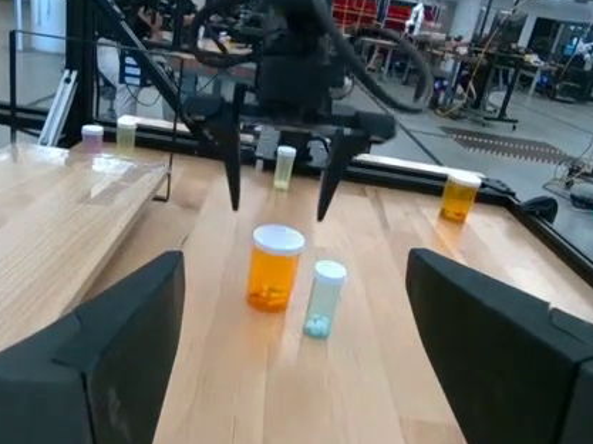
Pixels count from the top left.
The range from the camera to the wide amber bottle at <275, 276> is 39.8 centimetres.
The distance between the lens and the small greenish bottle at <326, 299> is 37.3 centimetres.
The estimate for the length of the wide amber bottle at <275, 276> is 7.7 centimetres.
